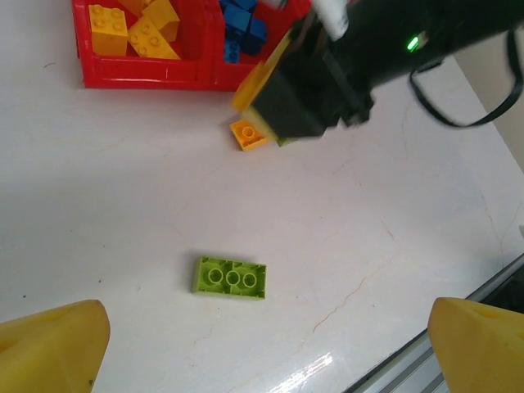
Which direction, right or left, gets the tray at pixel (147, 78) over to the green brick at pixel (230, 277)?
right
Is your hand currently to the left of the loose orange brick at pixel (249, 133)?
no
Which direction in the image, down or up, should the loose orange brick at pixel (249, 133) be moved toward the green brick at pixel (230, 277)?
down
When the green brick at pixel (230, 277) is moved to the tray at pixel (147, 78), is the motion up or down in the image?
up
